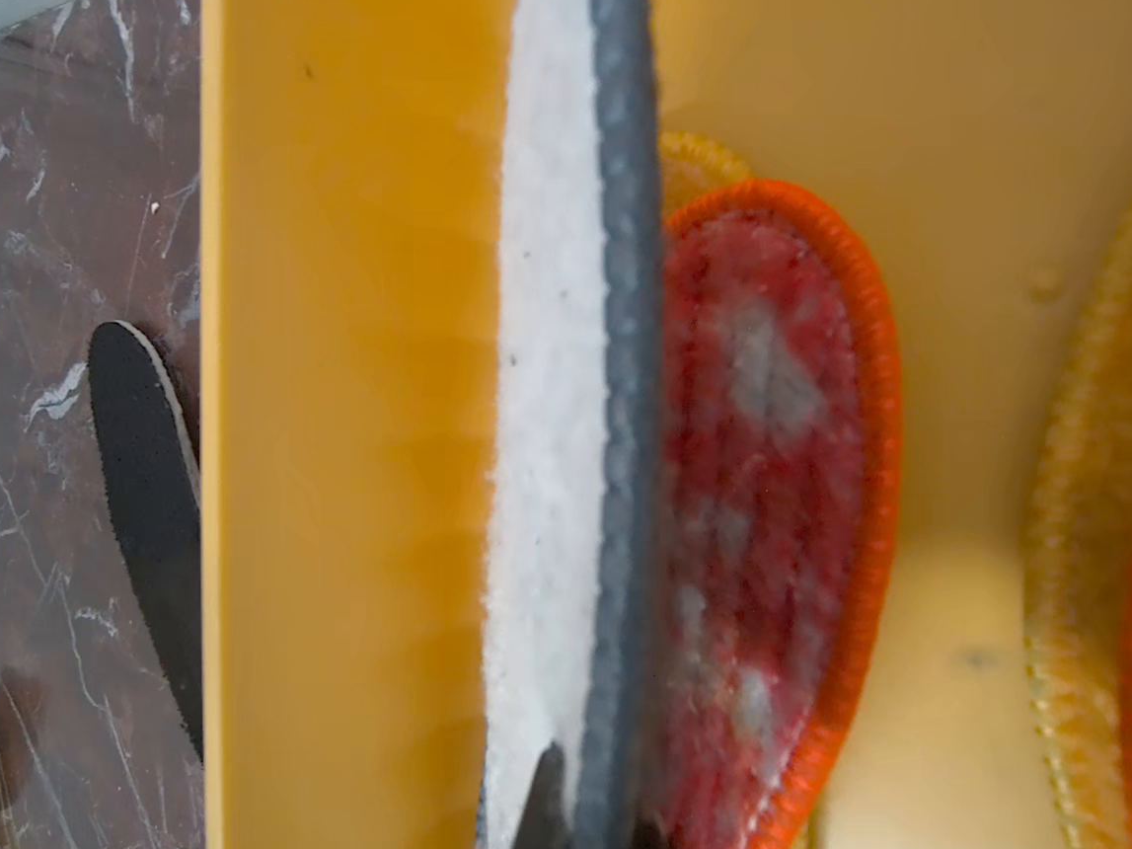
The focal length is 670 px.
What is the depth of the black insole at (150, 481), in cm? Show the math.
True span: about 17.0 cm
Edges: (124, 323), (196, 753)
Span in the image = sqrt((196 - 124)^2 + (753 - 323)^2) = 436 px
Depth = focal length * true span / span in the image = 670 * 17.0 / 436 = 26.1 cm
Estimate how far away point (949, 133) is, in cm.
10.9
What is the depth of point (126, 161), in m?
0.301
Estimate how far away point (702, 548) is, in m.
0.111
